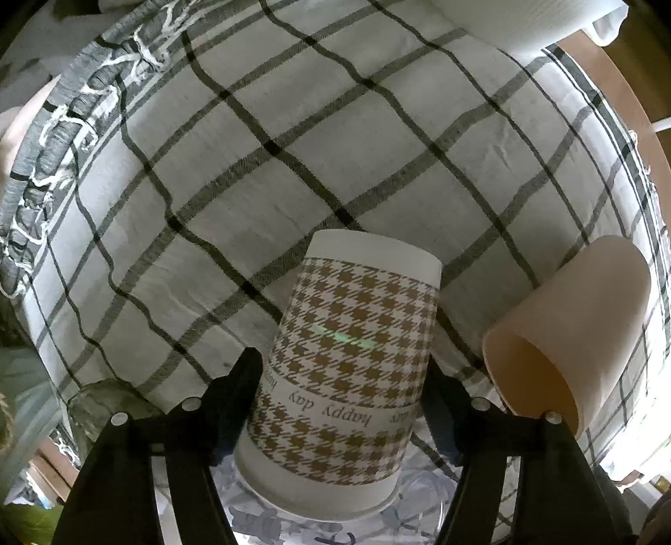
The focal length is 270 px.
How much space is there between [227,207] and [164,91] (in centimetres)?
10.6

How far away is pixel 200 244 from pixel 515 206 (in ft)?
0.570

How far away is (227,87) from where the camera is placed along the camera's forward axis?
12.2 cm

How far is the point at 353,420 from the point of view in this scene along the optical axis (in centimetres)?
7.0

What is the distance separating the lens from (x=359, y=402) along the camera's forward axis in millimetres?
72

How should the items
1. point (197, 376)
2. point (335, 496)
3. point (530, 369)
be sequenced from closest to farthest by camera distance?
point (335, 496) < point (530, 369) < point (197, 376)

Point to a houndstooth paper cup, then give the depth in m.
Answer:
(347,371), 0.074 m

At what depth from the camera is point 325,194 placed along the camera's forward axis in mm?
126

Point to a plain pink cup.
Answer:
(575, 336)

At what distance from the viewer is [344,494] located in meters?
0.064

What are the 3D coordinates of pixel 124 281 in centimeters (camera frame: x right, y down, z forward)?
(-13.0, 0.4, 12.8)

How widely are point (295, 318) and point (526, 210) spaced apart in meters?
0.141

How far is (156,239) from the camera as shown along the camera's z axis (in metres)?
0.127

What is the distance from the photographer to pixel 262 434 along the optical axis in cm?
7.4

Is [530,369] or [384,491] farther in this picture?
[530,369]

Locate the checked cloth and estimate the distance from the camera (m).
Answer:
[295, 161], 0.125 m

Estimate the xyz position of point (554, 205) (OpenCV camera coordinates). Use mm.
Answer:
(138, -44, 124)

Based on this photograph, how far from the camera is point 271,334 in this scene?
0.425 feet

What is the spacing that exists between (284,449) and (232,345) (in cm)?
7.4

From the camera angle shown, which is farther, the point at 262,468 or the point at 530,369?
the point at 530,369
